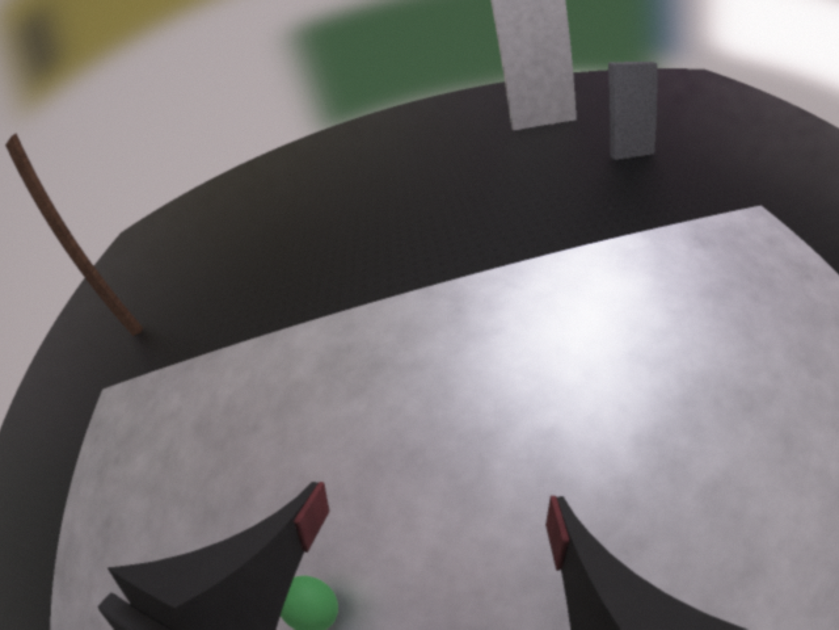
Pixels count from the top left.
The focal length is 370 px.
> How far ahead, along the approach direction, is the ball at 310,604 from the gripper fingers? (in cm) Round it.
5 cm
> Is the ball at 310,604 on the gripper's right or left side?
left
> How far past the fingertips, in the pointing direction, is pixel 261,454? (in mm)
181 mm
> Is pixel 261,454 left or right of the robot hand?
left
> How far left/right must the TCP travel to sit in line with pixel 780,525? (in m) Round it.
0.24 m to the right
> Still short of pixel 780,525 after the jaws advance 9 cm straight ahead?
no
